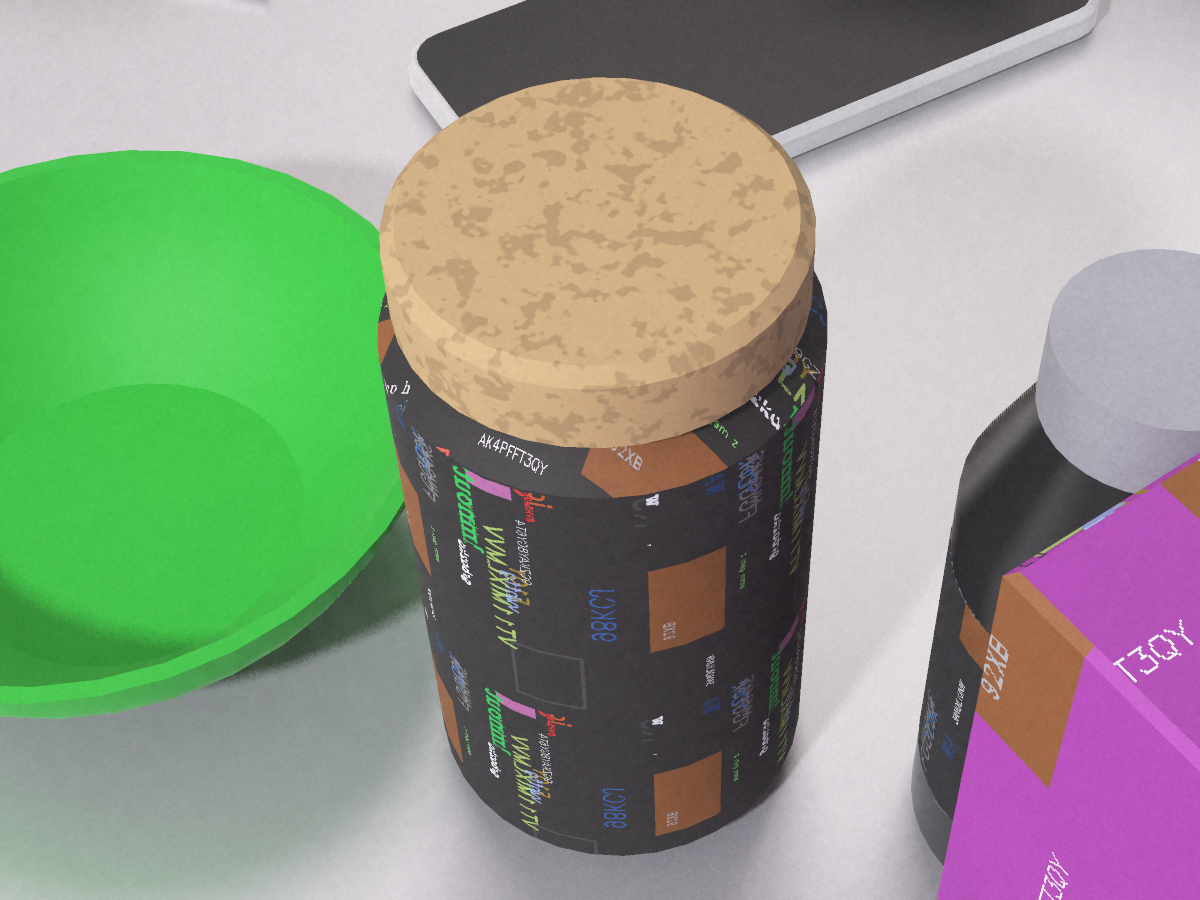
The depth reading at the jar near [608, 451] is 25 cm.
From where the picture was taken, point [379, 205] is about 43 cm away.
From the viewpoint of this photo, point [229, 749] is 35 cm away.
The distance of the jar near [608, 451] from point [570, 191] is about 3 cm.
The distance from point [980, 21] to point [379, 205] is 14 cm.
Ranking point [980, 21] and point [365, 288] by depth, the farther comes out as point [980, 21].
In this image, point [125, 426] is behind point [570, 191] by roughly 13 cm.
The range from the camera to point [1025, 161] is 43 cm.
